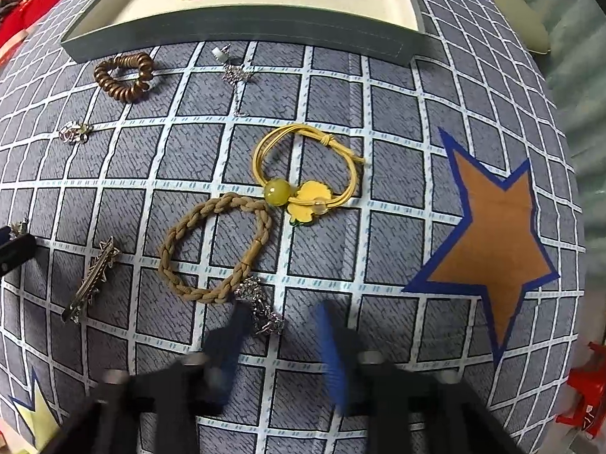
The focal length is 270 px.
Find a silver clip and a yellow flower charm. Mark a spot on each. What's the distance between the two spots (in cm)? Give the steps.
Silver clip: at (97, 272), depth ≈ 12.3 cm
Yellow flower charm: at (312, 190), depth ≈ 12.9 cm
Offset in the image plane ≈ 12.7 cm
Depth offset = 12.9 - 12.3 = 0.6 cm
Straight-line distance = sqrt(offset in the image plane^2 + depth offset^2) = sqrt(12.7^2 + 0.6^2) = 12.7 cm
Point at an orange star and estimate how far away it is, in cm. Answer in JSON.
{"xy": [492, 256], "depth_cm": 12.9}
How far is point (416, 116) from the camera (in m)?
0.14
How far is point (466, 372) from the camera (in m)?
0.12
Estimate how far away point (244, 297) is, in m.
0.13
